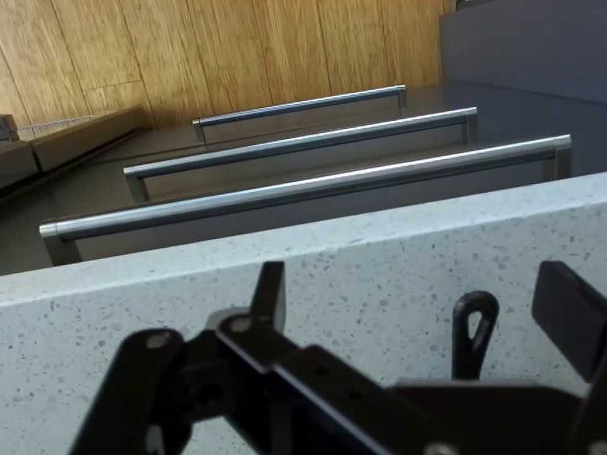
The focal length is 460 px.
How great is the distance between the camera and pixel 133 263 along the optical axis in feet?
0.793

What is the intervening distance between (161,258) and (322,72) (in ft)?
3.179

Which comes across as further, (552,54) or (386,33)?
(386,33)

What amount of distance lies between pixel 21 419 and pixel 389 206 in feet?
0.800

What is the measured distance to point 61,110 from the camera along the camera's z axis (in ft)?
3.653

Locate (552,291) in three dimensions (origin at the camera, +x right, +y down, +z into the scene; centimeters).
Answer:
(8.0, 2.1, 14.5)

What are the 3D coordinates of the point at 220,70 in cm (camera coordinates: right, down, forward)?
(-19.5, -37.0, 110.1)

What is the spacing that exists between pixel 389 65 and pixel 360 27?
0.114 metres

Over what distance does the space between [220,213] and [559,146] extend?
222 millimetres

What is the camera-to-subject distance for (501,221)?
21.8cm

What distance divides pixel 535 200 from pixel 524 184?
0.083 metres

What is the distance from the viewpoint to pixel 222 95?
112.0 cm

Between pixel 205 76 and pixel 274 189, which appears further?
pixel 205 76

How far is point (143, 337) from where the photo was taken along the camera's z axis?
108 mm

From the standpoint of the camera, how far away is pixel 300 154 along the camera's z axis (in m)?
0.490

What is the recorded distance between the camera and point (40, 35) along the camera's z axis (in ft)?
3.471

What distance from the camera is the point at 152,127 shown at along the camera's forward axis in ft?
3.690

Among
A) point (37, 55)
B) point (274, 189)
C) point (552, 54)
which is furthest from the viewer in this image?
point (37, 55)

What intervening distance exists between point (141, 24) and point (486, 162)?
0.988 m

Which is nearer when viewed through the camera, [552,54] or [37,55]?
[552,54]

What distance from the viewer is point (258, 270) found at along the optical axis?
22.3cm

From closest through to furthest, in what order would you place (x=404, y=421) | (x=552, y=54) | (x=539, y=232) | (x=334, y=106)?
(x=404, y=421)
(x=539, y=232)
(x=552, y=54)
(x=334, y=106)

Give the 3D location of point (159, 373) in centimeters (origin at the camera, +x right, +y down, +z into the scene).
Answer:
(-3.0, 3.0, 9.7)
